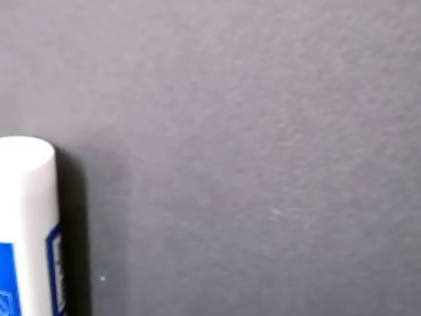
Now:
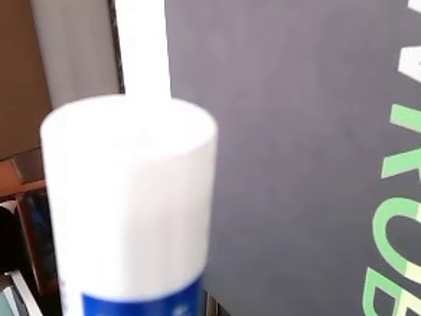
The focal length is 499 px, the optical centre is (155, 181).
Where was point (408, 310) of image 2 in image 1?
out of view
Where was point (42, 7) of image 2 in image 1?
out of view
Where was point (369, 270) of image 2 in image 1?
out of view
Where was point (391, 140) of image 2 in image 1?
out of view
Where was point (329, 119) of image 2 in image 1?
out of view
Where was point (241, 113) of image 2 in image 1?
out of view
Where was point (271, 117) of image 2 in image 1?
out of view
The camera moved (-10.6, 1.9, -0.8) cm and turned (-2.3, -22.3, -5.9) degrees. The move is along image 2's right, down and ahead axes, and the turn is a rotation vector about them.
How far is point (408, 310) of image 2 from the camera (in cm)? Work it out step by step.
Same point in image 1: out of view, so can't triangulate
Depth by eye ≈ 21.7 cm
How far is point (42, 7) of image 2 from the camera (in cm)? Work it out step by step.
Same point in image 1: out of view, so can't triangulate
Depth by eye ≈ 58.5 cm
